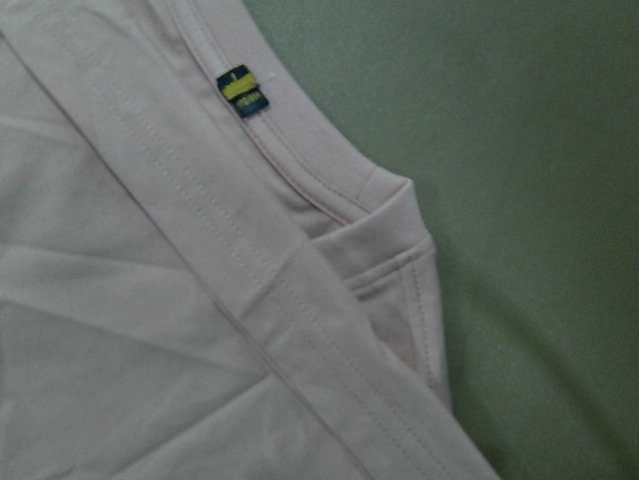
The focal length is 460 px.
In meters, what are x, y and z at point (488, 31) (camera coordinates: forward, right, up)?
(0.166, 0.060, 0.075)

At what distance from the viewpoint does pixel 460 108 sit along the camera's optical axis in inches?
6.43

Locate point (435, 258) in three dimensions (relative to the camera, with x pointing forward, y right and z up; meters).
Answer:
(0.158, 0.040, -0.006)

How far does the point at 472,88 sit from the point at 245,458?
147mm

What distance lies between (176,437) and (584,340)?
0.457 ft

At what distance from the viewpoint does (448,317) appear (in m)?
0.157

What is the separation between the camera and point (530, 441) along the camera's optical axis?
154 millimetres

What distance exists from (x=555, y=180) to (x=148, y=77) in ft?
0.478

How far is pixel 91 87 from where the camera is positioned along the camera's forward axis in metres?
0.160

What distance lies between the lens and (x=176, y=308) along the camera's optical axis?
154 mm

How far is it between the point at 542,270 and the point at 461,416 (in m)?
0.056

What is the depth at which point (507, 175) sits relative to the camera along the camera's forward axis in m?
0.161

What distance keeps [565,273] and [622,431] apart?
0.055 metres

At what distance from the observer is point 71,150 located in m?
0.160

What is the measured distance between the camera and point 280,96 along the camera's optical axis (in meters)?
0.161

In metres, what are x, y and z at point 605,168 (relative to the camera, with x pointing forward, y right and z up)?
(0.161, 0.100, 0.025)

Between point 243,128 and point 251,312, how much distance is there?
0.208 ft

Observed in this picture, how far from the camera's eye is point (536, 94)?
16.4 cm
